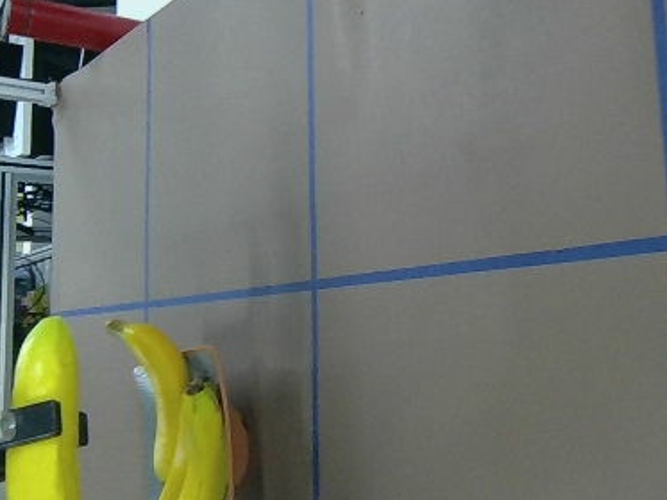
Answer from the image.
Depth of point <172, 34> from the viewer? Somewhere near 43.9 inches.
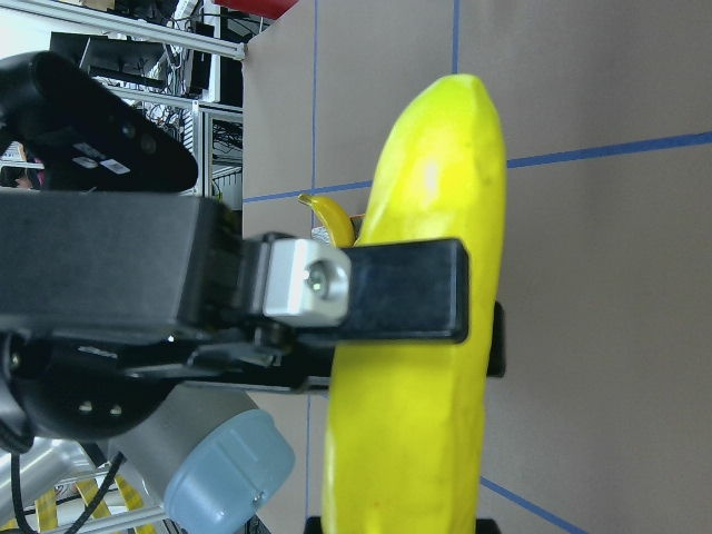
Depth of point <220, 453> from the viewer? Somewhere near 12.9 inches.
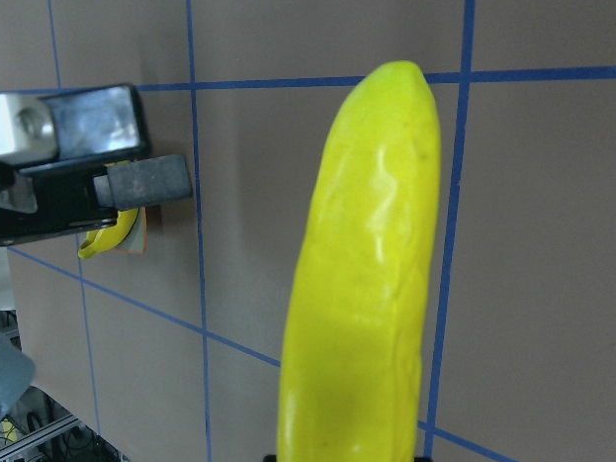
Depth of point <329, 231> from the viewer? Somewhere near 5.1 inches.
